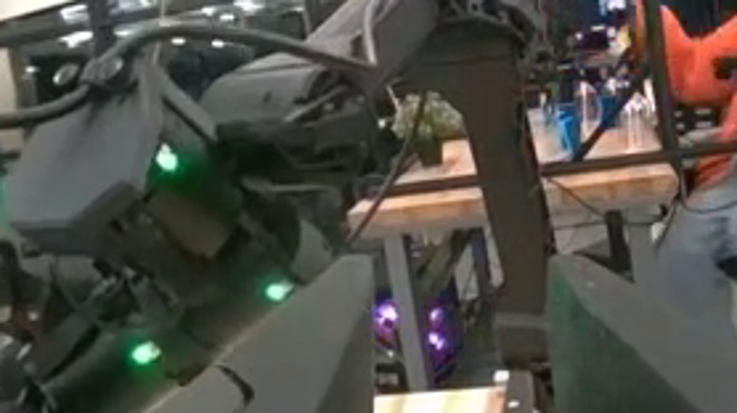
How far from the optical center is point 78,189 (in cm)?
32.3

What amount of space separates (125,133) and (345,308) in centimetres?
25.6

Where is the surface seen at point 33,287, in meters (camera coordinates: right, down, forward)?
(-0.142, 0.034, 0.370)

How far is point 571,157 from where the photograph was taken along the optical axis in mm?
2078

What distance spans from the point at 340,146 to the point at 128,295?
0.382 ft

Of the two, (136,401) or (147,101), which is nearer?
(147,101)

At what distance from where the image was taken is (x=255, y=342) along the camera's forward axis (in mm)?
80

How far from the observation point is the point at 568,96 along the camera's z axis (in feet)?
8.62

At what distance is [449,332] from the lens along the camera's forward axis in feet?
9.09

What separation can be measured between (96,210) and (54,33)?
5264 millimetres

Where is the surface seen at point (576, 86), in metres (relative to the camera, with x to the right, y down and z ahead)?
(0.664, -0.386, 2.707)

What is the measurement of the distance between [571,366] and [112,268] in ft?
0.96

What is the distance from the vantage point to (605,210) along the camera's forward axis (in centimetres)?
190.2

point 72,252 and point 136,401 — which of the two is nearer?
point 72,252

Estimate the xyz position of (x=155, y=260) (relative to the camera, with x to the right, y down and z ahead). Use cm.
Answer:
(-8.7, 2.2, 35.5)

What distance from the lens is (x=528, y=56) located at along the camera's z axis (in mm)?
632

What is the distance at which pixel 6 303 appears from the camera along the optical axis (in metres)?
0.37

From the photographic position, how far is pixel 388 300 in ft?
8.73

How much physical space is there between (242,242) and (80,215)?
0.255 feet

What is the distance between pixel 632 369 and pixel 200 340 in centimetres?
31.5
